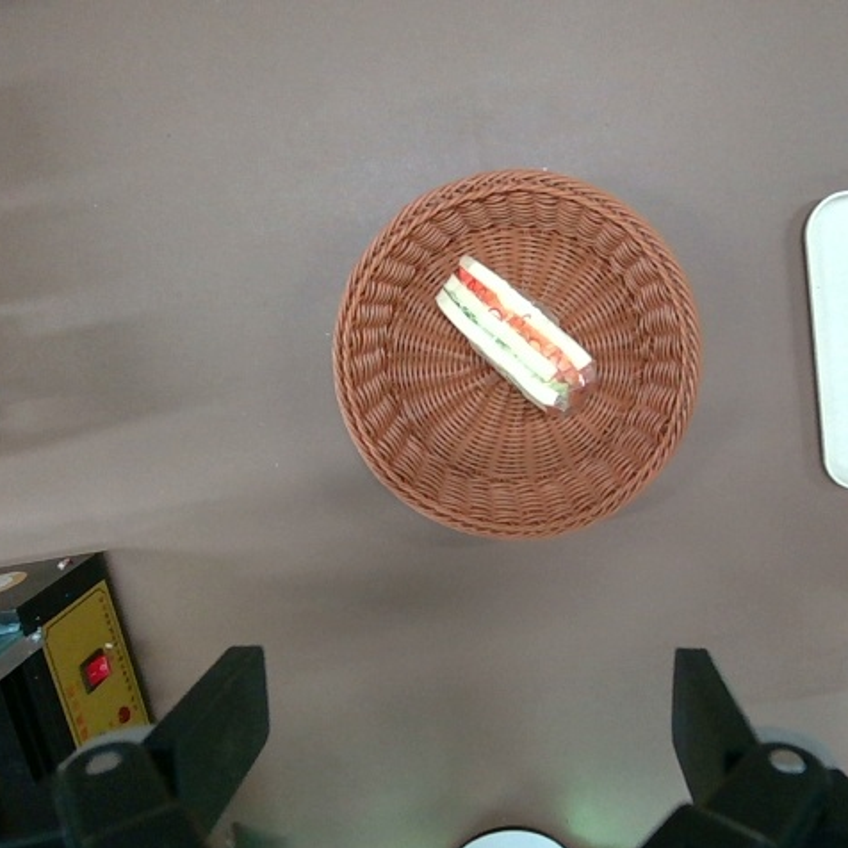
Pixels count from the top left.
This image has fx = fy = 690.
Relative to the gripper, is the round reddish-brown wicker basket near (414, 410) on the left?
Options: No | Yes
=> Yes
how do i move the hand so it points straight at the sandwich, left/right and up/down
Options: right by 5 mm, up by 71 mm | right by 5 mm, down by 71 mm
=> right by 5 mm, up by 71 mm
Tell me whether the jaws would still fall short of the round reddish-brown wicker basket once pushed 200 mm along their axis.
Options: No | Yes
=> Yes
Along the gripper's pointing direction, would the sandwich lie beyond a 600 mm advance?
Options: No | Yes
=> No
